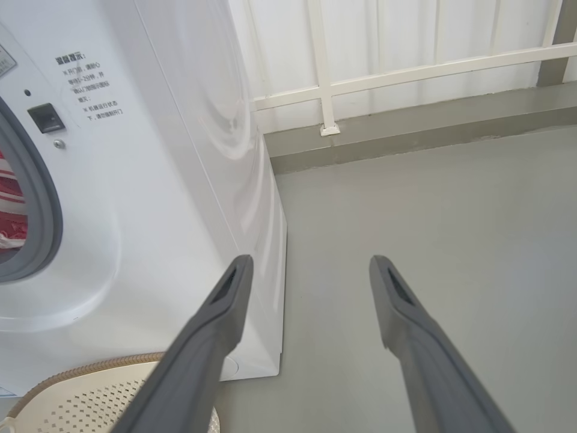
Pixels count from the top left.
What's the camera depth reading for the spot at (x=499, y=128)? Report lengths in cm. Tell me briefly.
94.6 centimetres, roughly.
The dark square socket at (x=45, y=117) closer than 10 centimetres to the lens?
nope
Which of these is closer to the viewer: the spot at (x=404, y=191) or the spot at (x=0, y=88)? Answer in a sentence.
That's the spot at (x=0, y=88).
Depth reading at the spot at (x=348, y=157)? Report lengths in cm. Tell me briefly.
103.5 centimetres from the camera.
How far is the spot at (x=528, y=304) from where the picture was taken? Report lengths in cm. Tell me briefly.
Depth: 46.8 centimetres.
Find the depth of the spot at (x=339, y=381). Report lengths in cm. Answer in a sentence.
The depth is 45.6 centimetres.
